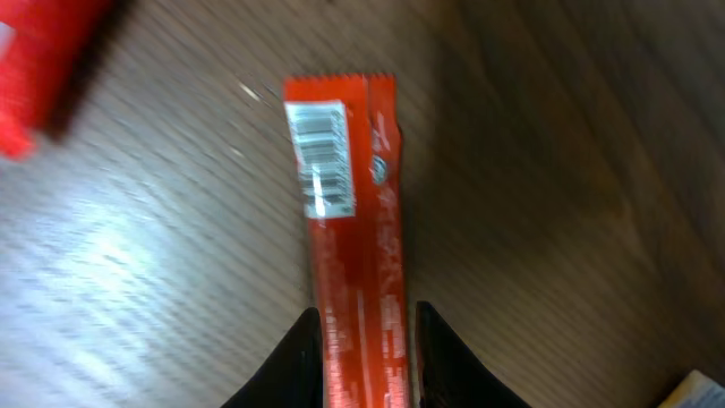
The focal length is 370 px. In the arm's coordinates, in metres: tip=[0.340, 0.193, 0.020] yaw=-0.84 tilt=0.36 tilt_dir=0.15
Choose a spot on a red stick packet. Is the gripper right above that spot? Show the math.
Red stick packet: at (341, 107)
Where the gripper would land: (349, 316)
Offset right in the picture: about -0.003 m
Offset up in the picture: about 0.059 m
Picture right, in the arm's axes = (cos(yaw), sin(yaw)) = (cos(-0.84), sin(-0.84)) = (0.667, -0.745)
Picture up, in the arm's axes = (-sin(yaw), cos(yaw)) = (0.745, 0.667)
Move = offset right * picture right + offset up * picture up = -0.003 * (0.667, -0.745) + 0.059 * (0.745, 0.667) = (0.042, 0.042) m
Goal = tip + move = (0.340, 0.193) + (0.042, 0.042) = (0.382, 0.235) m
Length of the move = sqrt(0.042^2 + 0.042^2) = 0.059 m
Lined up (within 0.02 m)? 0.059 >= 0.02, so no
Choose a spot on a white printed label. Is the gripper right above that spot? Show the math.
White printed label: at (318, 122)
Where the gripper would land: (349, 316)
Offset right in the picture: about -0.009 m
Offset up in the picture: about 0.055 m
Picture right, in the arm's axes = (cos(yaw), sin(yaw)) = (cos(-0.84), sin(-0.84)) = (0.667, -0.745)
Picture up, in the arm's axes = (-sin(yaw), cos(yaw)) = (0.745, 0.667)
Move = offset right * picture right + offset up * picture up = -0.009 * (0.667, -0.745) + 0.055 * (0.745, 0.667) = (0.035, 0.043) m
Goal = tip + move = (0.340, 0.193) + (0.035, 0.043) = (0.375, 0.236) m
Length of the move = sqrt(0.035^2 + 0.043^2) = 0.055 m
Lined up (within 0.02 m)? 0.055 >= 0.02, so no
